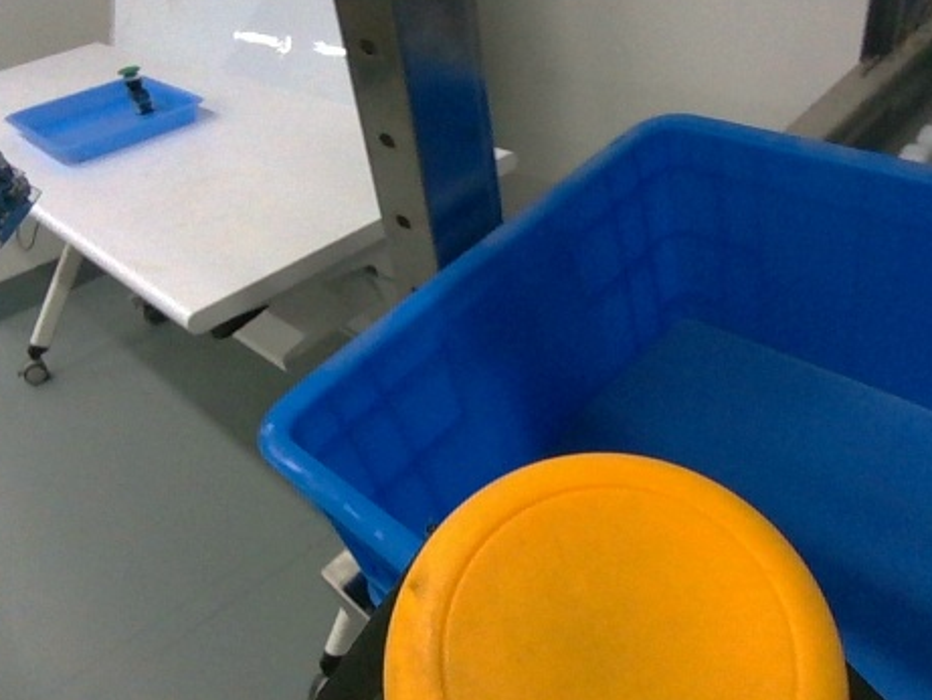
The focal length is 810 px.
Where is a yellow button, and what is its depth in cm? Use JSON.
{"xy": [619, 656], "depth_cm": 6.6}
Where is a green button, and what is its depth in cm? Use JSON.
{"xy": [138, 85], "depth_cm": 137.1}
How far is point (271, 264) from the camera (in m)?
0.886
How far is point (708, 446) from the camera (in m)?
0.510
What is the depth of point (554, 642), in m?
0.067
